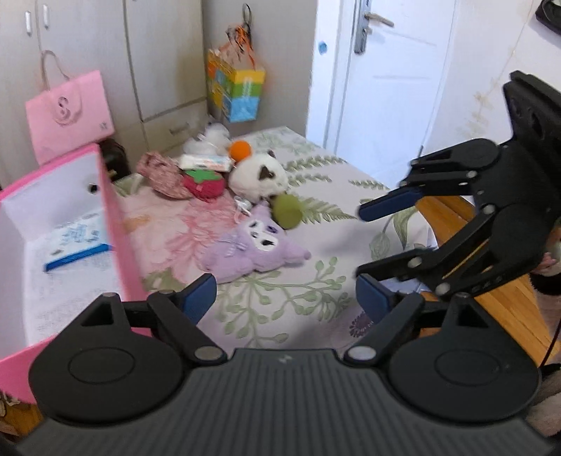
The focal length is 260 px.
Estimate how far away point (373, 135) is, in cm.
102.1
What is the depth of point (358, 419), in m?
0.038
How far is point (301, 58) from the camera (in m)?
0.661
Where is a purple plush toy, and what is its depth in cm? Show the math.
Pixel: (258, 244)
Opposite edges: (224, 282), (283, 231)
Span in the image = sqrt((283 - 224)^2 + (282 - 231)^2) = 78 px
Physical span: about 9.2 cm
Distance = focal length * physical span / span in the image = 260 * 9.2 / 78 = 30.7 cm
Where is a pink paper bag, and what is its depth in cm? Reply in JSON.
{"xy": [69, 116], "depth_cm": 62.2}
